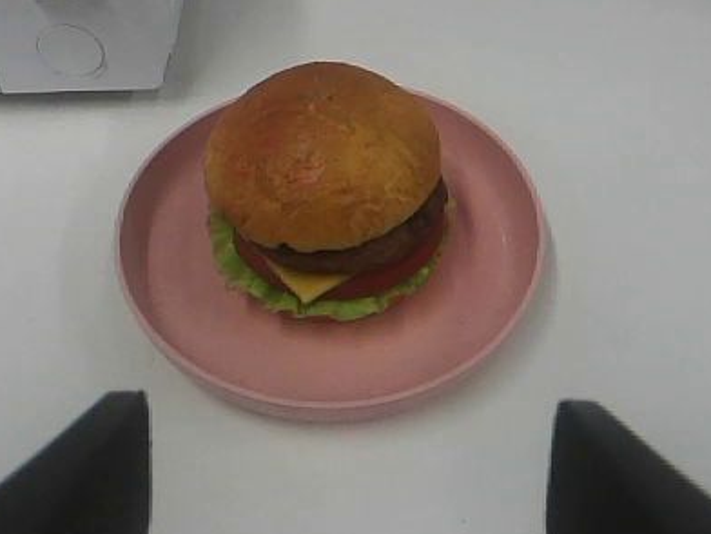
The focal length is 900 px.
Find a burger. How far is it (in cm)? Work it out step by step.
Location: (321, 164)
Opposite edges: (325, 62), (325, 316)
Span in pixels = 316 - 62 = 254 px
True span ≈ 11.2 cm
Distance from the camera = focal length · true span / span in pixels = 900 · 11.2 / 254 = 39.7 cm
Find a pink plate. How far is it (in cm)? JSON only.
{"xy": [301, 369], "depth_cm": 40.4}
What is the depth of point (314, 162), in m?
0.367
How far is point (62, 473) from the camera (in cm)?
9.5
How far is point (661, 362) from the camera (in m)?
0.405
